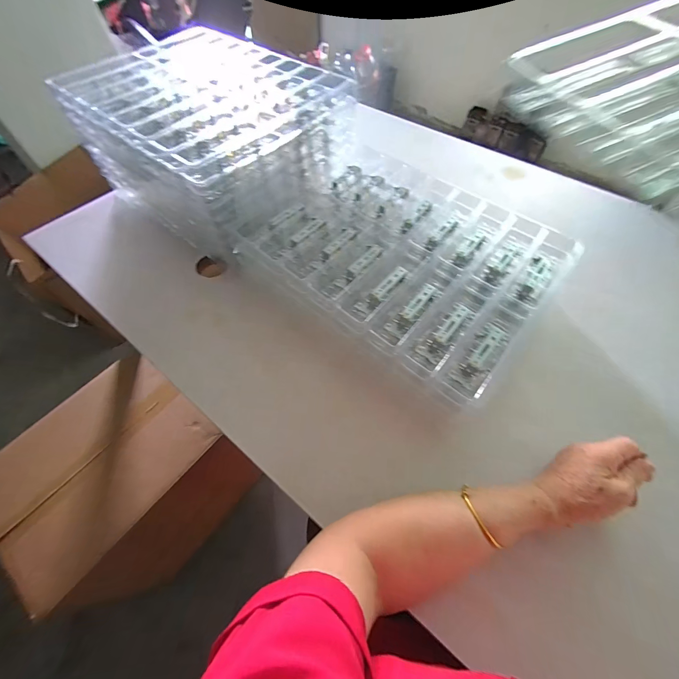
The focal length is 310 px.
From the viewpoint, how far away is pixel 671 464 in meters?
0.392

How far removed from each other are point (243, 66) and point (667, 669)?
3.438 feet

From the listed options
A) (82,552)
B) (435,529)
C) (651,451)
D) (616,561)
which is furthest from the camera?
(82,552)

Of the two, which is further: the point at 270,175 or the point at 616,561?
the point at 270,175

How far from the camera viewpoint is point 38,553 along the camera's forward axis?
581 mm

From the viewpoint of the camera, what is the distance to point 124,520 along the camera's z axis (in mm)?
620

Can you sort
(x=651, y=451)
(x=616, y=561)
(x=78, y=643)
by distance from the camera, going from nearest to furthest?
1. (x=616, y=561)
2. (x=651, y=451)
3. (x=78, y=643)

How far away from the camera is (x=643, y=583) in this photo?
0.350m

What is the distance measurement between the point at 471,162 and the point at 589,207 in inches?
11.20

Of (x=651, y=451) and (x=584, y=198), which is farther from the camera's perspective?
(x=584, y=198)

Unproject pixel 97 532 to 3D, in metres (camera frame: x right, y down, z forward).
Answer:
(-0.476, 0.380, 0.609)

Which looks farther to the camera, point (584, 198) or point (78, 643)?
point (78, 643)

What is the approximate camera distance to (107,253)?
662 millimetres

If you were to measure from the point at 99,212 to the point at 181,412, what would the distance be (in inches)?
19.25

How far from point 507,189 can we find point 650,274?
34.0cm

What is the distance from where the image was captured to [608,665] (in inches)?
12.77

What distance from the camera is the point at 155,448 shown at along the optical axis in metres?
0.691

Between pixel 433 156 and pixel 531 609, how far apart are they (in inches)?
34.21

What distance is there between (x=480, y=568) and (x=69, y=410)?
899mm

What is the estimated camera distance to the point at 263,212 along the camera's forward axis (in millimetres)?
536

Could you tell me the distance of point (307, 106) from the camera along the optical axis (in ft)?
1.710

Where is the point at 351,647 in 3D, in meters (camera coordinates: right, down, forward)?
(0.008, 0.215, 0.216)

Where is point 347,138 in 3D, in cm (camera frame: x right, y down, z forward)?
(1.5, -39.9, 61.5)
